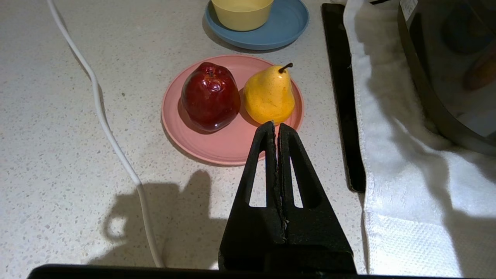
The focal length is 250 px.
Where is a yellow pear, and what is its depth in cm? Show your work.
Pixel: (267, 92)
Endpoints: (243, 95), (292, 93)
Apparent size = sqrt((292 - 243)**2 + (95 - 93)**2) = 49 px
Physical size ~ 6.4 cm
Depth = focal length * physical size / apparent size = 250 * 6.4 / 49 = 32.7 cm
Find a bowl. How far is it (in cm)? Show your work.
Pixel: (241, 14)
Endpoints: (217, 15), (268, 15)
Apparent size = 268 - 217 = 51 px
Physical size ~ 9.5 cm
Depth = focal length * physical size / apparent size = 250 * 9.5 / 51 = 46.6 cm
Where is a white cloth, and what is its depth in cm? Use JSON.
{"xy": [429, 207], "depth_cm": 30.3}
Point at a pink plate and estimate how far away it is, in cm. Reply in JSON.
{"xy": [219, 147], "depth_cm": 33.2}
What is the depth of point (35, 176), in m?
0.30
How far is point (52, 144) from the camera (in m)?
0.33
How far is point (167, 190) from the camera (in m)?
0.30
